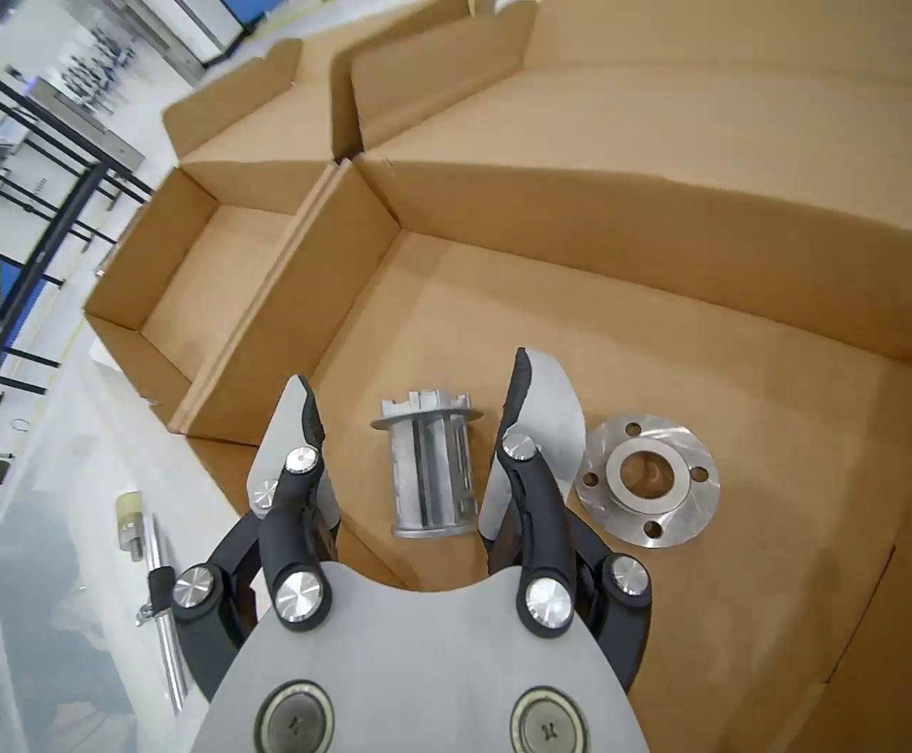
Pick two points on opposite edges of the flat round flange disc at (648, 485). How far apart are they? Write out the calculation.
Actual span ≈ 5.6 cm
Edges: (633, 543), (666, 419)
Span in pixels = √((666 − 633)² + (543 − 419)²) = 128 px
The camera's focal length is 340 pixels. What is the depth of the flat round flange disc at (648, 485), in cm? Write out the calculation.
Depth = focal length × actual span / span in pixels = 340 × 5.6 / 128 = 14.9 cm
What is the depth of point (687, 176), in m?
0.13
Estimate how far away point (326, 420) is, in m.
0.25
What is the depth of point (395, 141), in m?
0.22
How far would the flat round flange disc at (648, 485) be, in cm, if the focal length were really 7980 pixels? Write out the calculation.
Depth = focal length × actual span / span in pixels = 7980 × 5.6 / 128 = 349.1 cm
